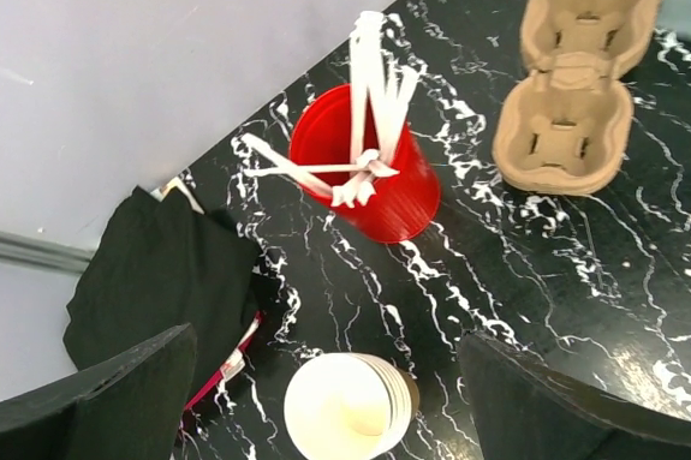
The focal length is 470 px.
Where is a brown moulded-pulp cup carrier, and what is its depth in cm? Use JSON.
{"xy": [566, 118], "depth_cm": 44.5}
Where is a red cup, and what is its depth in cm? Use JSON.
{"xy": [400, 209], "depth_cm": 43.8}
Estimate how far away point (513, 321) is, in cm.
46.4
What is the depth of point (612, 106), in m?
0.403
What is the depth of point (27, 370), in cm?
56.8
